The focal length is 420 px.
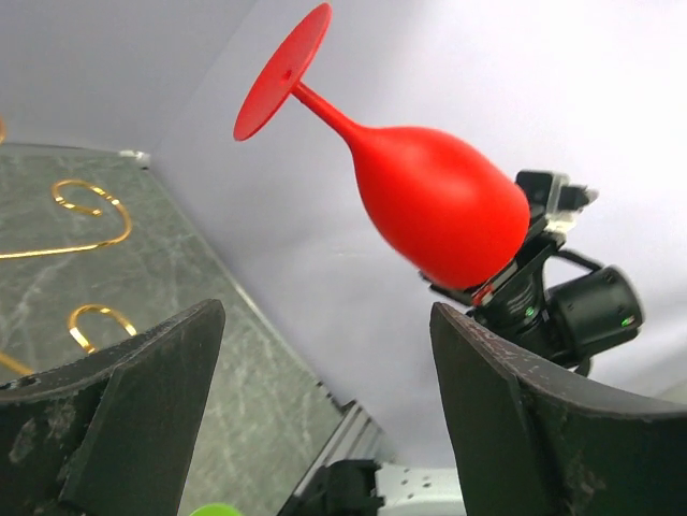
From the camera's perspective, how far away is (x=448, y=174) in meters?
0.23

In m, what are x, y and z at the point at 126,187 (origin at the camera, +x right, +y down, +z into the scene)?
(-0.426, -0.144, 0.822)

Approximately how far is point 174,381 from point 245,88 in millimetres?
825

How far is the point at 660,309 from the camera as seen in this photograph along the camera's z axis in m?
0.68

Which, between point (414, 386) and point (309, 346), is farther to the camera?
point (309, 346)

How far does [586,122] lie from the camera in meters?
0.66

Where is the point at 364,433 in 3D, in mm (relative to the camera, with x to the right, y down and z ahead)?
(44, 347, 841)

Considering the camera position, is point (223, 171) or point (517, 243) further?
point (223, 171)

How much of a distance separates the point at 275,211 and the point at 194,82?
0.31 meters

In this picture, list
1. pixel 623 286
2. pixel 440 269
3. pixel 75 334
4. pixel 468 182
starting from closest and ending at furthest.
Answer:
1. pixel 468 182
2. pixel 440 269
3. pixel 623 286
4. pixel 75 334

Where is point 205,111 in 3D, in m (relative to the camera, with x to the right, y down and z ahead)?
(-0.286, -0.313, 0.875)

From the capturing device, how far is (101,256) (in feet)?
2.21

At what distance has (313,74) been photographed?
774 millimetres

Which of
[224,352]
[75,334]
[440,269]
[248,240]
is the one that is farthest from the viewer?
[248,240]

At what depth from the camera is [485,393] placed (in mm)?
98

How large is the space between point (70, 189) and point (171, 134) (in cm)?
27.4

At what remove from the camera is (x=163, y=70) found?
772mm

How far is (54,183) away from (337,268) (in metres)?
0.52

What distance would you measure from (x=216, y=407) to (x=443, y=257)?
52.0 cm

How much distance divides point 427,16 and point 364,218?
1.167 feet

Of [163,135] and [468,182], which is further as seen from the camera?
[163,135]

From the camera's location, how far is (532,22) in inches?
25.61

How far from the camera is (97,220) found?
71.7 cm
